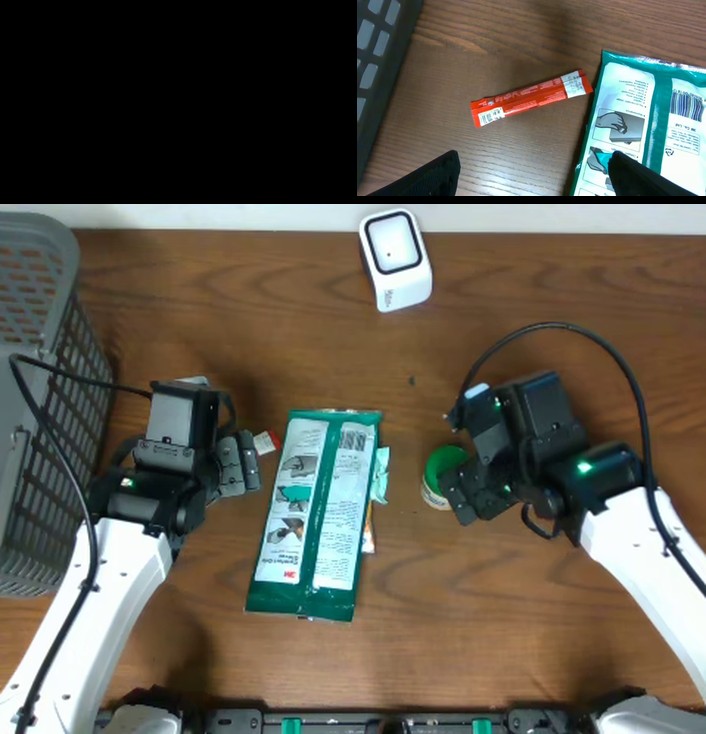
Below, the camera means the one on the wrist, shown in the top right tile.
(1) How far away along the pointing direction is the red stick pack located at (531, 97) from the gripper fingertips, in millimetres? Answer in JSON.
Solution: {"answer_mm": 135}
